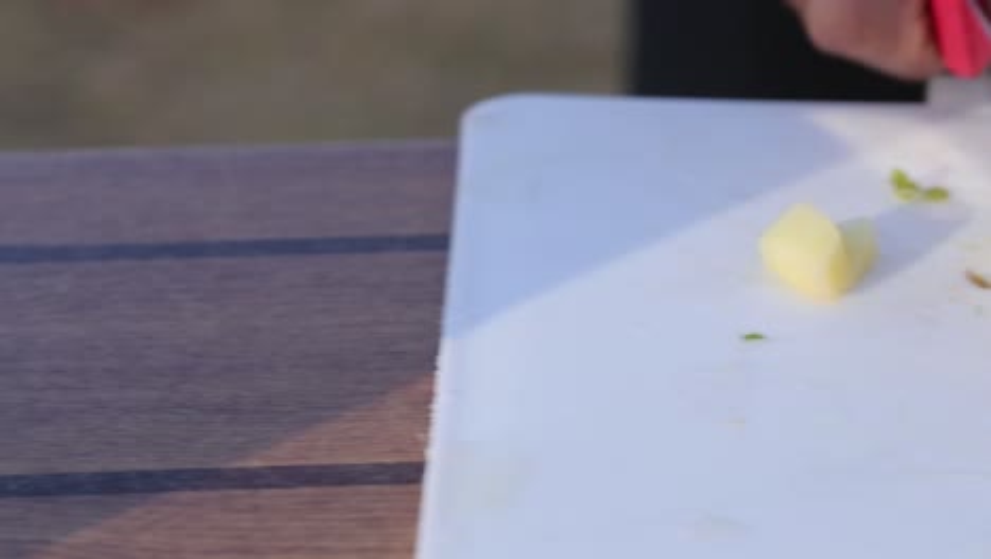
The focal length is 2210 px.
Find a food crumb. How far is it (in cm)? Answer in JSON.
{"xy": [915, 189], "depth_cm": 76.7}
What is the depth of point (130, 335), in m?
0.705
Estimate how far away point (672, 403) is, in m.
0.666
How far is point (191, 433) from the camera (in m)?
0.665
